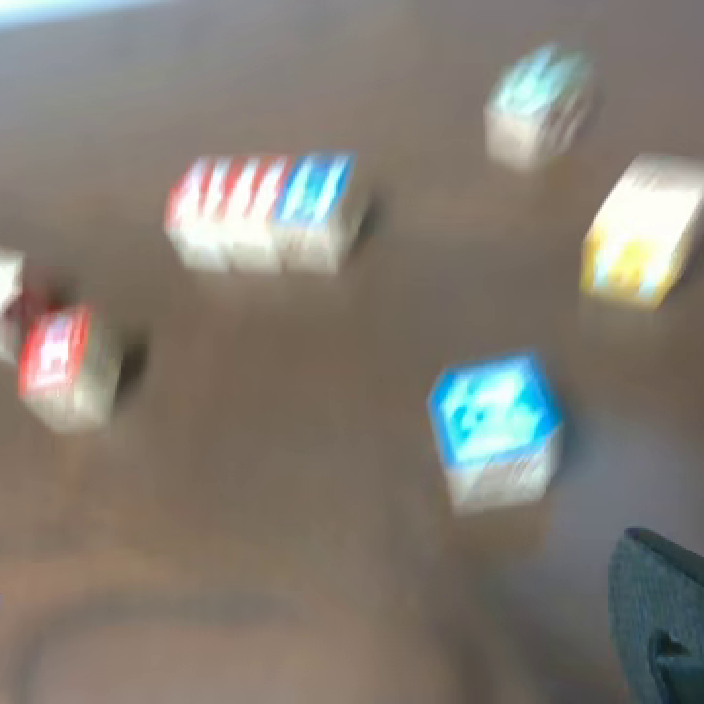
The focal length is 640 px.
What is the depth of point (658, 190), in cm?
23.4
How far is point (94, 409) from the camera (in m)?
0.28
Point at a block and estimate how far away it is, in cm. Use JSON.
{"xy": [497, 421], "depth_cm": 19.2}
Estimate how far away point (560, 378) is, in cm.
23.1
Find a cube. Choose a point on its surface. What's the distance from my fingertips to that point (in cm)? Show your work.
Where the fingertips would meet: at (288, 582), depth: about 9.5 cm
Cube: at (540, 98), depth: about 29.2 cm
Forward = object depth - fingertip depth = 29.2 - 9.5 = 19.7 cm
Right of the fingertips: about 11.6 cm
Down from the fingertips: about -15.0 cm
Straight-line distance = sqrt(forward^2 + right^2 + down^2) = sqrt(19.7^2 + 11.6^2 + (-15.0)^2) = 27.3 cm
